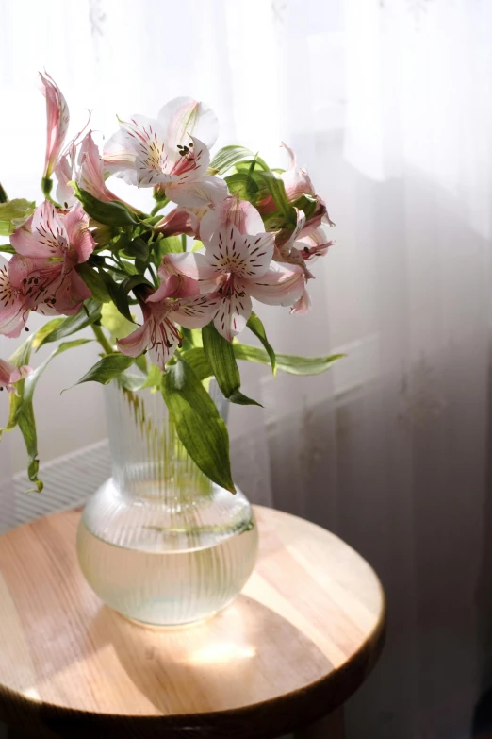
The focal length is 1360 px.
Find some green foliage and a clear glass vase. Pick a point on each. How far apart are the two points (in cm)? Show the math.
Green foliage: at (198, 423), depth ≈ 106.5 cm
Clear glass vase: at (162, 522), depth ≈ 114.5 cm
Difference across the image ≈ 9.3 cm
Depth difference = 114.5 − 106.5 = 8.0 cm
Straight-line distance = √(difference across the image² + depth difference²) = √(9.3² + 8.0²) = 12.3 cm
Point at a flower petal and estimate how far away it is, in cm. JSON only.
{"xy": [54, 122], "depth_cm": 95.2}
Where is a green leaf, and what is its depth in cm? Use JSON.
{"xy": [27, 412], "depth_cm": 107.2}
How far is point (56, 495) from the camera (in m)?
1.47
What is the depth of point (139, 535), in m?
1.15
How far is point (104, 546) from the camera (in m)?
1.16
